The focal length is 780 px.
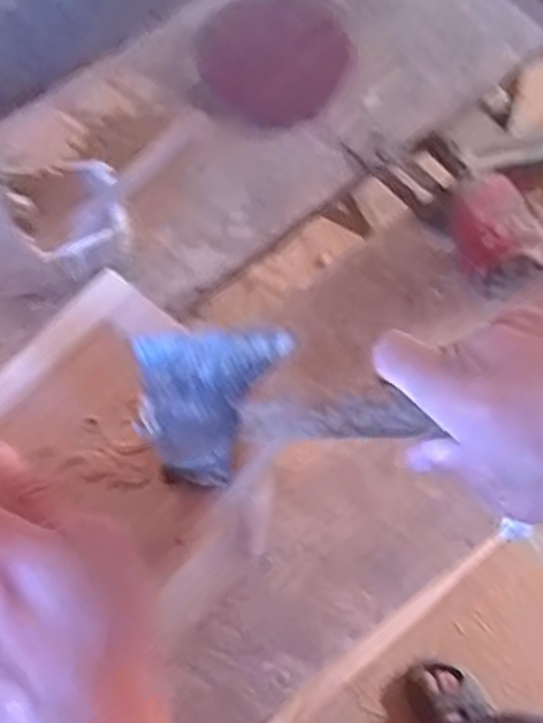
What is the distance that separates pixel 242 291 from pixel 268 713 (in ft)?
3.342

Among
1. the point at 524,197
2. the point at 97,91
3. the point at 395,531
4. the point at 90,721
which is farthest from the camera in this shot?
the point at 97,91

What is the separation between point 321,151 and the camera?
860 millimetres

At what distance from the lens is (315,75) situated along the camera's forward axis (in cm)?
89.6

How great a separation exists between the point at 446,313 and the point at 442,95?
0.266m

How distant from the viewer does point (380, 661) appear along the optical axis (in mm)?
1309

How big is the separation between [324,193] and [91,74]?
0.303 m

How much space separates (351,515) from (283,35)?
0.550 meters

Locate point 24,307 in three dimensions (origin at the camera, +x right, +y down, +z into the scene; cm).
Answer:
(-25.1, -5.5, 78.2)

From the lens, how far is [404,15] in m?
0.929

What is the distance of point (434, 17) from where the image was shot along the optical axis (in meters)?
0.928

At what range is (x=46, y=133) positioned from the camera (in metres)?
0.858

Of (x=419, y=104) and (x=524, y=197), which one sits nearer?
(x=524, y=197)

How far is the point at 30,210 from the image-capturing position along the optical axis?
77.2 cm

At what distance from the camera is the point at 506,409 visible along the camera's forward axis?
307 millimetres

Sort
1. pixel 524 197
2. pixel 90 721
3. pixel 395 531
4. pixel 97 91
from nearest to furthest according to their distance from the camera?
pixel 90 721 → pixel 395 531 → pixel 524 197 → pixel 97 91

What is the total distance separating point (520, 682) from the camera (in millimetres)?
1308

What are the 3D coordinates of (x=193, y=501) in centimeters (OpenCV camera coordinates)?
(-3.6, 6.5, 35.4)

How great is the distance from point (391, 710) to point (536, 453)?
111.6 cm

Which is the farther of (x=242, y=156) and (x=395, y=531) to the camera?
(x=242, y=156)

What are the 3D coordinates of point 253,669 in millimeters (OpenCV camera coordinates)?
(-15, 268, 656)

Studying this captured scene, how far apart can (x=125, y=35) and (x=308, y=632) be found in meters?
0.807

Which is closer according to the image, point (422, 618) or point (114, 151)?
point (114, 151)
